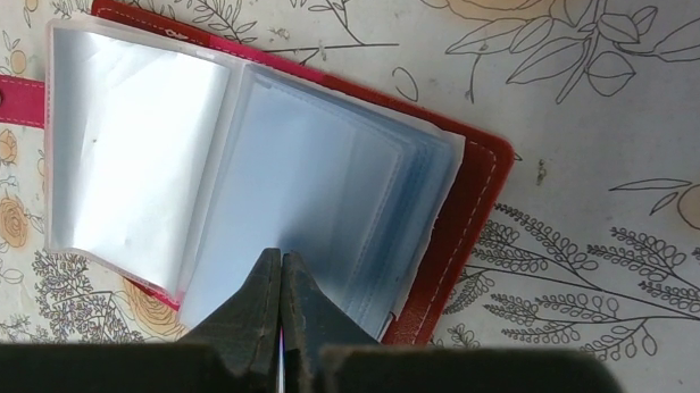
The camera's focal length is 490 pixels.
Q: lateral offset of the red folding card holder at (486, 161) from the end effector's fingertips. Report lengths in cm. 5.2 right
